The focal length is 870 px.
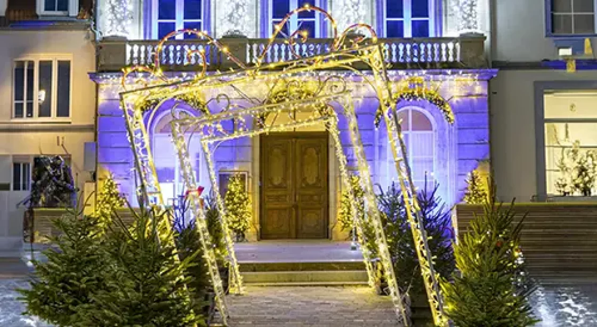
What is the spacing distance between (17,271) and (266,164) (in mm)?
7805

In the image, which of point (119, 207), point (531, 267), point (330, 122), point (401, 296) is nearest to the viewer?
point (401, 296)

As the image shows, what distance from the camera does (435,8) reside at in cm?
2475

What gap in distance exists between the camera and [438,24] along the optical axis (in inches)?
971

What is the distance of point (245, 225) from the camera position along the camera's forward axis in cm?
2311

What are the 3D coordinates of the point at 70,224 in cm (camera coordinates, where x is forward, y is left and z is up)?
(1028, 270, -72)

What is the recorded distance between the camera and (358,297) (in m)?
14.2

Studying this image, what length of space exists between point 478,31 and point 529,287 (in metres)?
16.3

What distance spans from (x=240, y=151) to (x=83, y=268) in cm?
1379

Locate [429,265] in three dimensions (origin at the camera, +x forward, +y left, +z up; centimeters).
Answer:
(895, -135, -106)

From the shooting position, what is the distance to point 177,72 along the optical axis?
76.8 feet

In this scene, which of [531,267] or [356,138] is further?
[531,267]

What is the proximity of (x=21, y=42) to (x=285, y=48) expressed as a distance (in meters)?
7.77

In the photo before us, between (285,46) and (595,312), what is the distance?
13.1 m

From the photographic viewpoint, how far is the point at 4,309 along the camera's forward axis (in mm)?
13461

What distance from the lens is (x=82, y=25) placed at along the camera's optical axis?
976 inches

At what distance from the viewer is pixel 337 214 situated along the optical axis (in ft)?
77.5

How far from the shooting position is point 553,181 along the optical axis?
24.3m

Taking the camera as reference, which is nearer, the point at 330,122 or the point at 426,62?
the point at 330,122

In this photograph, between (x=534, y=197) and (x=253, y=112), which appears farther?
(x=534, y=197)

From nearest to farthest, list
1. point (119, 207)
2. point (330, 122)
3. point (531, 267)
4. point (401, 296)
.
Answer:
1. point (401, 296)
2. point (330, 122)
3. point (531, 267)
4. point (119, 207)

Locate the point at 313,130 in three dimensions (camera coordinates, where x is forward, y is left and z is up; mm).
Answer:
(24469, -428, 916)

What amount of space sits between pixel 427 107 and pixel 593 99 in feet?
16.1
